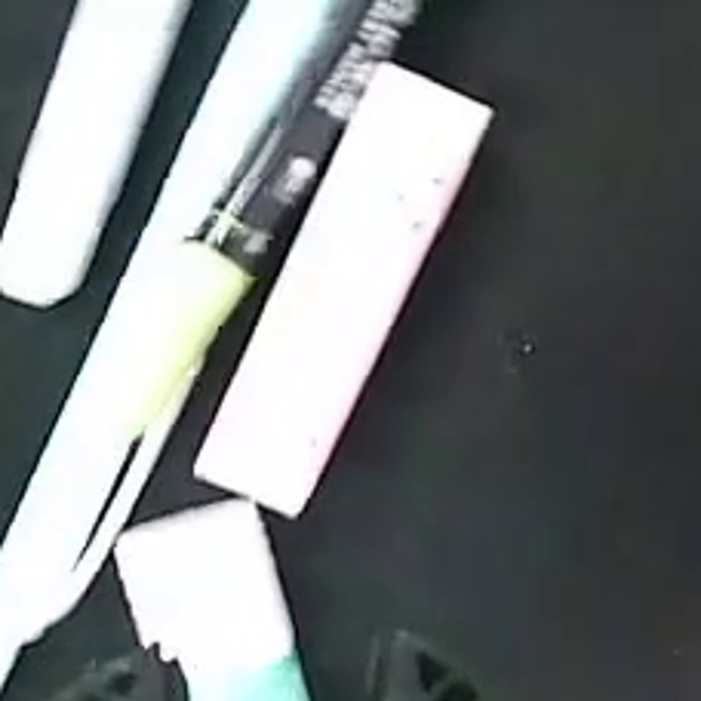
**I'd like to know the width of the pink eraser. Answer in metres.**
about 0.017 metres

**Depth of the pink eraser from the viewer? Answer in metres.**
about 0.188 metres

**Whats the length of the pink eraser
Answer in metres.**
about 0.061 metres

